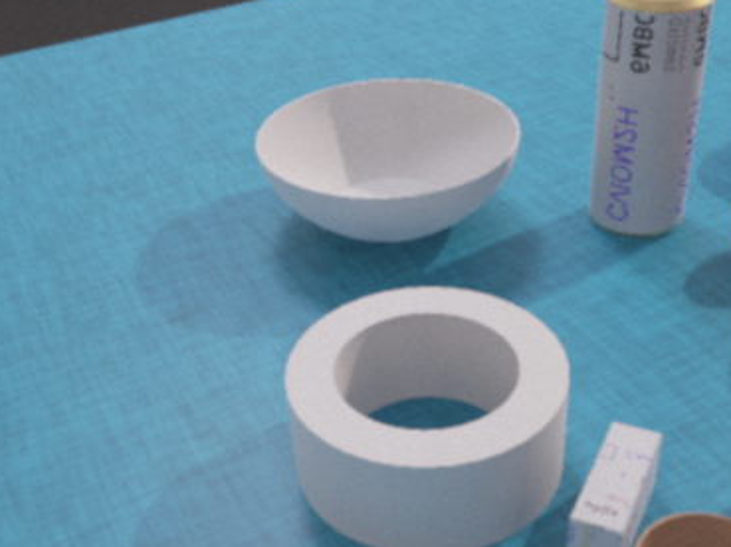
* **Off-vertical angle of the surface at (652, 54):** 0 deg
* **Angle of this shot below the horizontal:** 34 deg
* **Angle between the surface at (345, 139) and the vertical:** 42 deg
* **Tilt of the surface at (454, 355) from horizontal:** 90 deg
